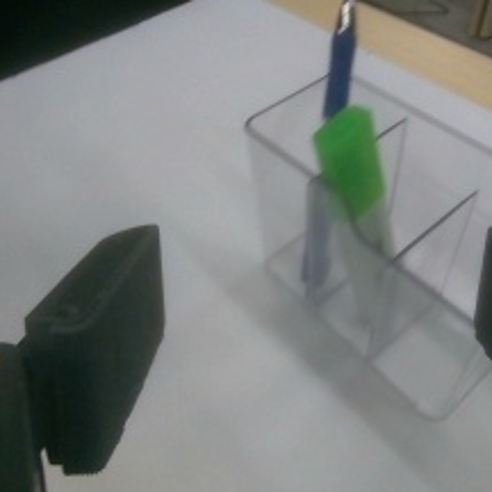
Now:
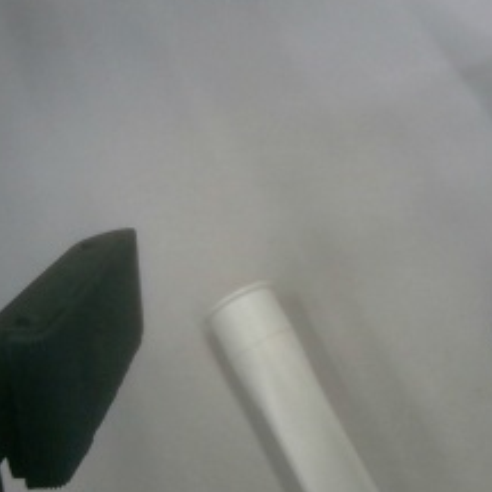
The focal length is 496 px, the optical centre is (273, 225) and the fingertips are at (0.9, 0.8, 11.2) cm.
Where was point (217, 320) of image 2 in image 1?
out of view
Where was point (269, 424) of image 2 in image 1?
out of view
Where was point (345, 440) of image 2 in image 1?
out of view
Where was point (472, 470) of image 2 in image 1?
out of view
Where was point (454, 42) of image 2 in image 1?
[217, 264]
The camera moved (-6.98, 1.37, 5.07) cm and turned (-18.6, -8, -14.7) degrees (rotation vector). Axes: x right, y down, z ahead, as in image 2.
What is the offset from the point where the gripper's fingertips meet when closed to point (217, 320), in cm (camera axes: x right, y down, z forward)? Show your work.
Match in image 1: out of view, so can't triangulate
Depth by eye ≈ 16.1 cm
Right of the camera = (x - centre x) × depth / focal length = (217 - 273) × 16.1 / 496 = -1.8 cm
Down from the camera = (y - centre y) × depth / focal length = (320 - 225) × 16.1 / 496 = 3.1 cm
Offset = (right, down, depth) - fingertips = (-1.8, 3.1, 16.1) - (0.9, 0.8, 11.2) = (-2.7, 2.3, 4.9) cm
Between the fingers? no
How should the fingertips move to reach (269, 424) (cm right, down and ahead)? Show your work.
Match in image 1: out of view, so can't triangulate
Depth by eye ≈ 15.3 cm
Right of the camera = (x - centre x) × depth / focal length = (269 - 273) × 15.3 / 496 = -0.1 cm
Down from the camera = (y - centre y) × depth / focal length = (424 - 225) × 15.3 / 496 = 6.1 cm
Offset = (right, down, depth) - fingertips = (-0.1, 6.1, 15.3) - (0.9, 0.8, 11.2) = (-1.0, 5.3, 4.1) cm
Between the fingers? no
